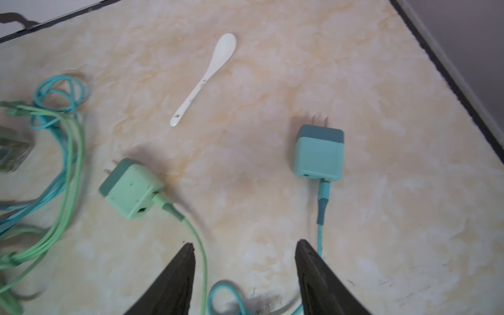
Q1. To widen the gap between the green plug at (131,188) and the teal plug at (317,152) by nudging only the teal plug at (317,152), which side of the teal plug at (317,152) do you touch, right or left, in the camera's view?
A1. Left

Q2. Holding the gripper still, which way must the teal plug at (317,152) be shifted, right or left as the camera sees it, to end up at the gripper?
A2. Left

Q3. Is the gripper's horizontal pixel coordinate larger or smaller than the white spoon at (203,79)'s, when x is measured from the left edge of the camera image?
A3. Larger

